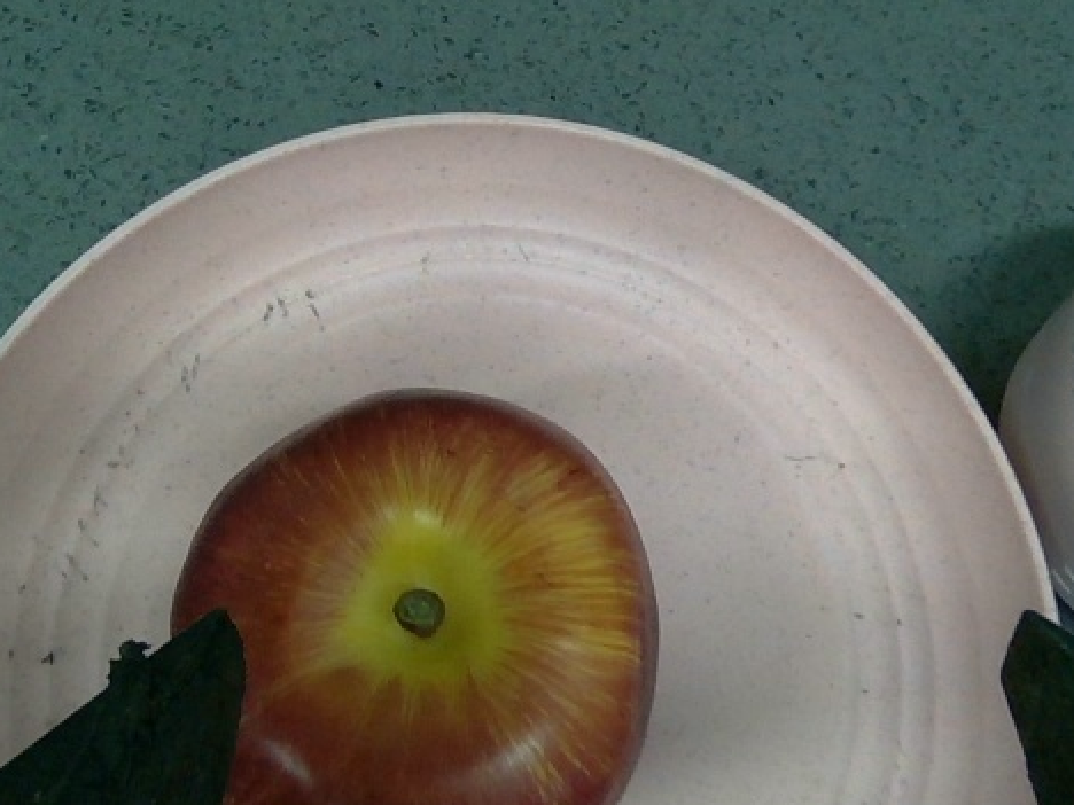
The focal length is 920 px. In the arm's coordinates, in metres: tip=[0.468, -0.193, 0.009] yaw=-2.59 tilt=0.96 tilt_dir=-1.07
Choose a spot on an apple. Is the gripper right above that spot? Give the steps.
Apple: at (425, 565)
Where the gripper would land: (588, 684)
Error right in the picture ~ -0.022 m
Error up in the picture ~ 0.015 m
Picture right, in the arm's axes = (cos(yaw), sin(yaw)) = (cos(-2.59), sin(-2.59)) = (-0.852, -0.524)
Picture up, in the arm's axes = (-sin(yaw), cos(yaw)) = (0.524, -0.852)
Move = error right * picture right + error up * picture up = -0.022 * (-0.852, -0.524) + 0.015 * (0.524, -0.852) = (0.027, -0.001) m
New position = tip + move = (0.468, -0.193) + (0.027, -0.001) = (0.495, -0.194) m
Distance to move = sqrt(0.027**2 + (-0.001)**2) = 0.027 m
Lined up (within 0.02 m)? 0.027 >= 0.02, so no
